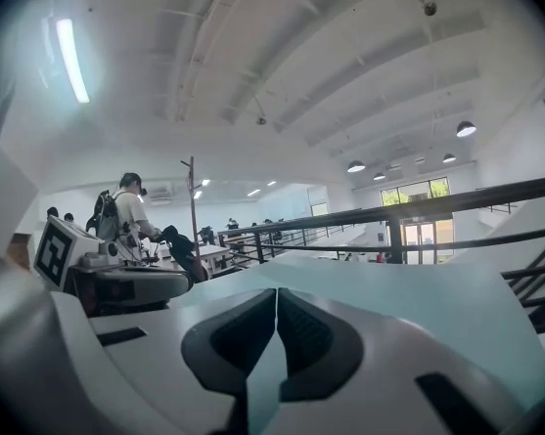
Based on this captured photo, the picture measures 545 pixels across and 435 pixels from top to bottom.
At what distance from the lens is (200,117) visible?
292.1 cm

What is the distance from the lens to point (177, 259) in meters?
1.342

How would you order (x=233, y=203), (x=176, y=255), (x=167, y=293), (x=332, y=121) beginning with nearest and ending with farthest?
(x=167, y=293) → (x=176, y=255) → (x=332, y=121) → (x=233, y=203)

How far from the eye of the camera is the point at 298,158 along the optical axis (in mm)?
4666

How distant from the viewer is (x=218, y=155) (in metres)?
3.319

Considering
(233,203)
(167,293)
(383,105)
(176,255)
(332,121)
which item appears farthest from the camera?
(233,203)

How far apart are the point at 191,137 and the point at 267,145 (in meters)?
2.049

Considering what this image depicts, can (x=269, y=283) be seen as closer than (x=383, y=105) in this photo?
Yes

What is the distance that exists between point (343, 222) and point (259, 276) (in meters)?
0.605

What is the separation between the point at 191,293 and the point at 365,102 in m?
4.863

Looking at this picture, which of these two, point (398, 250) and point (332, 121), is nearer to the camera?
point (398, 250)

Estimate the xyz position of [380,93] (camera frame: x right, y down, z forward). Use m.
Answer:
(2.560, -3.016, 2.404)

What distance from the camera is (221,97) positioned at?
8.207 feet

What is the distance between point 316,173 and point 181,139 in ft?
14.264

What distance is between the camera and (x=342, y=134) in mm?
4177

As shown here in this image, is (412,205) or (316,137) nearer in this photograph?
(412,205)

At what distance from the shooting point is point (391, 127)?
3375mm

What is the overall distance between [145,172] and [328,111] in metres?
4.673

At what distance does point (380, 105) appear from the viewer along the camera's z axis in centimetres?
274.8

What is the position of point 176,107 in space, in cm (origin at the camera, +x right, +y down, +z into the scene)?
(-191.4, -217.0, 223.0)

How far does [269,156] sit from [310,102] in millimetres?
1828

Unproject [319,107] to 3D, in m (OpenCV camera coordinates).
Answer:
(1.206, -2.910, 3.231)

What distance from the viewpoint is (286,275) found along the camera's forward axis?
0.746 m
